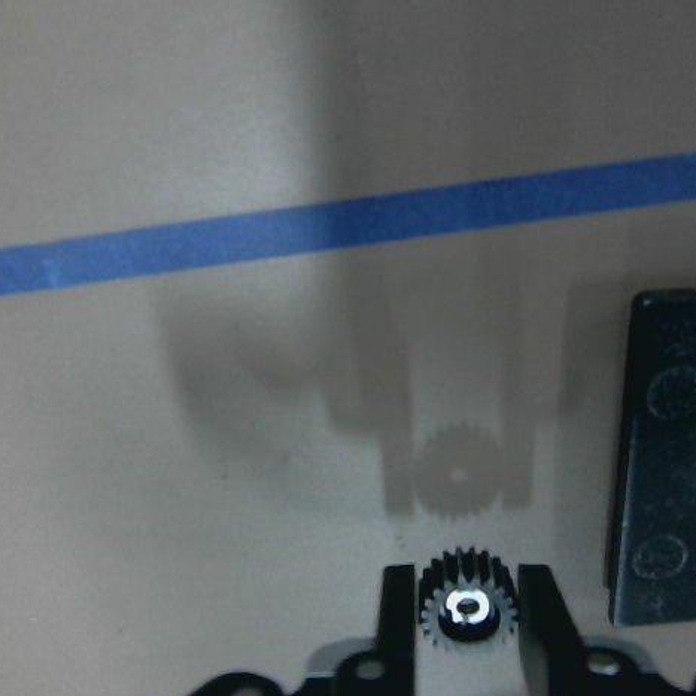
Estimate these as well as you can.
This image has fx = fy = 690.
alignment offset from the tool axis to the gear at column 465, row 589:
left by 0.0 centimetres, up by 0.7 centimetres
